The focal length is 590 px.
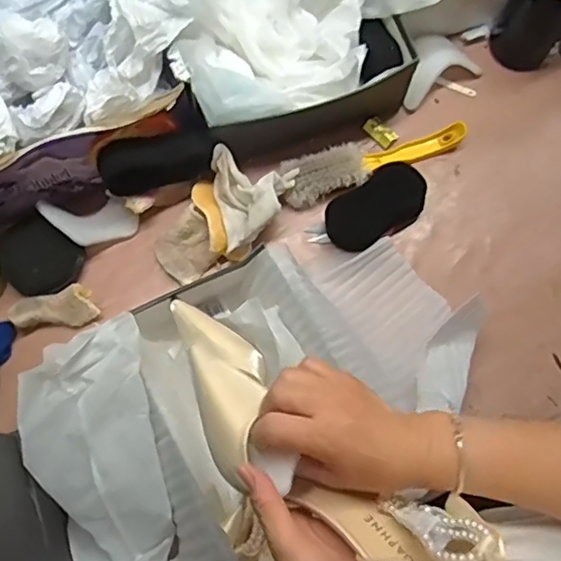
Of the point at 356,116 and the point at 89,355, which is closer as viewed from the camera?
the point at 89,355

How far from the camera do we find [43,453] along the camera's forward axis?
521mm

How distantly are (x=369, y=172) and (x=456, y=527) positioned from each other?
44.9 cm

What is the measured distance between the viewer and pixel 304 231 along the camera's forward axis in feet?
2.349

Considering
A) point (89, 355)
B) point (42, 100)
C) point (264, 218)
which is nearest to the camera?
point (89, 355)

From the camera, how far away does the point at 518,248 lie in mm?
716

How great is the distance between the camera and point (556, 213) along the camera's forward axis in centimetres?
72.9

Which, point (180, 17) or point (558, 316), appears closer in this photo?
point (180, 17)

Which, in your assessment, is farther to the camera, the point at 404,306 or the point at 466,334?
the point at 404,306

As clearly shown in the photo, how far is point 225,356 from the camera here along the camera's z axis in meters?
0.592

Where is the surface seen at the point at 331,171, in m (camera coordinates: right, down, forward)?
(0.060, -0.130, 0.708)

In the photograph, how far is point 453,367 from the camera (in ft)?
1.944

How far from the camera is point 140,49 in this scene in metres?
0.603

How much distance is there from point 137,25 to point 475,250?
44.9 centimetres

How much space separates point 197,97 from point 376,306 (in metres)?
0.311

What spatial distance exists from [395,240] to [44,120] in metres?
0.407

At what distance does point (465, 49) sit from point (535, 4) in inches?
3.67

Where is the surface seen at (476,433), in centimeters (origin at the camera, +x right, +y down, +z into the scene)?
(13.3, 10.4, 40.1)

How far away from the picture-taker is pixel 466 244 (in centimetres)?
71.2

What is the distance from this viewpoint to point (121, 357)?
51.5 cm

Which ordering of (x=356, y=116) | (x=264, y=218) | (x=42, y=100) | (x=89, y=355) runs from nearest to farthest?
(x=89, y=355), (x=42, y=100), (x=264, y=218), (x=356, y=116)

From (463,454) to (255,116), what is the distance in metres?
0.410

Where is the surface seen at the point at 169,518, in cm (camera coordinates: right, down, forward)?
(-10.4, 22.2, 54.3)
